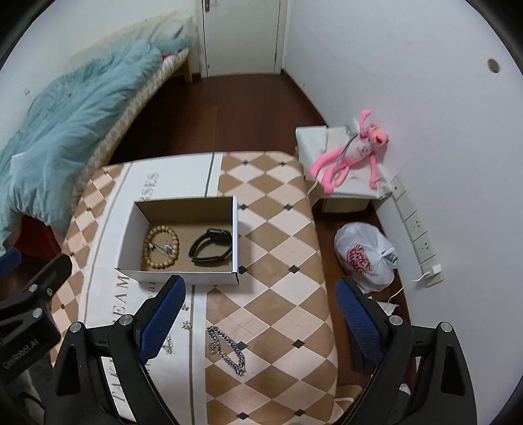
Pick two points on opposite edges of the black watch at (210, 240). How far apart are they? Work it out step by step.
Real span ≈ 5.4 cm
Endpoints: (210, 228), (210, 262)
Apparent span = 262 - 228 = 34 px
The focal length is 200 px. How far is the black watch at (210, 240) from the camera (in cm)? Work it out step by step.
Distance = focal length × real span / apparent span = 200 × 5.4 / 34 = 31.8 cm
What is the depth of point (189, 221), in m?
0.351
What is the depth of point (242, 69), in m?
1.855
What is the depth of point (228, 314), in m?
0.277
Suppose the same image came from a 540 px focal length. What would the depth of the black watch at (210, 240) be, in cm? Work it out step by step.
Distance = focal length × real span / apparent span = 540 × 5.4 / 34 = 85.8 cm
